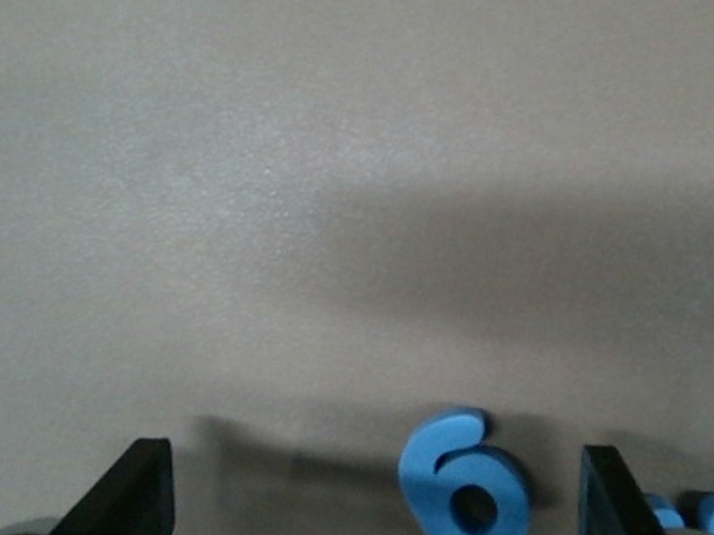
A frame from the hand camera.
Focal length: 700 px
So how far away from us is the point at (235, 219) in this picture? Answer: ~166 millimeters
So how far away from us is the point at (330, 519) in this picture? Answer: ~165 millimeters
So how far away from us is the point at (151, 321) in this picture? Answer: ~170 millimeters
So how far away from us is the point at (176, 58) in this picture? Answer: ~167 millimeters
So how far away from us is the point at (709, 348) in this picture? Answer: ~149 millimeters
